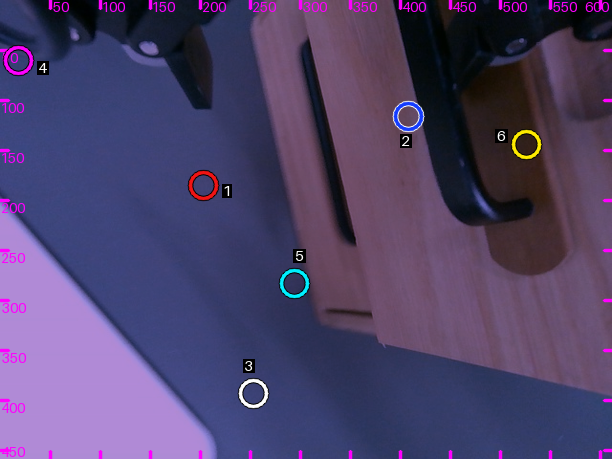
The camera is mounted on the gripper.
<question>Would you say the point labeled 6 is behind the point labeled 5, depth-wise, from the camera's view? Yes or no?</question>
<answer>No.</answer>
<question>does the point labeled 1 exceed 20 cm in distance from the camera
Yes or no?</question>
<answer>Yes.</answer>
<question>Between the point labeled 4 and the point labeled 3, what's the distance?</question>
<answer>35.5 cm.</answer>
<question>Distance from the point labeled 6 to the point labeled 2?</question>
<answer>6.0 cm.</answer>
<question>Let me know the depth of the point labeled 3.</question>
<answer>35.1 cm.</answer>
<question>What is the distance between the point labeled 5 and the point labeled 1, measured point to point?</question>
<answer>13.7 cm.</answer>
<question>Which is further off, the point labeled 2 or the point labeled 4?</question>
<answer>The point labeled 4.</answer>
